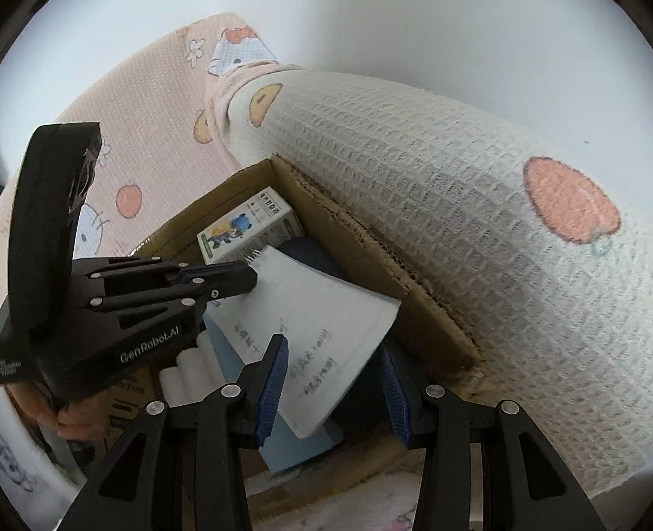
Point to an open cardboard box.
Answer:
[371,257]

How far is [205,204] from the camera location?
24.5cm

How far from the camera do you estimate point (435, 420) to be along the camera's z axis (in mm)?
63

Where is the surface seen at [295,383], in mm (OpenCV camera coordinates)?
(-15, 59, 121)

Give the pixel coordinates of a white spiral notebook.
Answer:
[312, 325]

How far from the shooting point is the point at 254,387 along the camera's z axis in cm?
7.8

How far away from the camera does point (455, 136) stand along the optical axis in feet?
0.40

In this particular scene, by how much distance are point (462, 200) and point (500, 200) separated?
2.0 centimetres

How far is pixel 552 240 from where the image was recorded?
81 mm

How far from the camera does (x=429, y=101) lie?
14.4cm

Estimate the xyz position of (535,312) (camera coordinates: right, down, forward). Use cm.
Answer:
(9.4, 2.0, 8.9)

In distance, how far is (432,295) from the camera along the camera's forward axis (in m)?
0.13

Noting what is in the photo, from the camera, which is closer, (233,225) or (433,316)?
(433,316)

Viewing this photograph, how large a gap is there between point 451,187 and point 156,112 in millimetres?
489

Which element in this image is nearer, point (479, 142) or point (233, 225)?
point (479, 142)

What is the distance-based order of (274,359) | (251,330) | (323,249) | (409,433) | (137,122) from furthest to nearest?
1. (137,122)
2. (323,249)
3. (251,330)
4. (274,359)
5. (409,433)

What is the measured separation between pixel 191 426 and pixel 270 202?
207mm

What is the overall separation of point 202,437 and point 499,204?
0.14 metres

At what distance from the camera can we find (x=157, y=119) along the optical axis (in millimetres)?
343
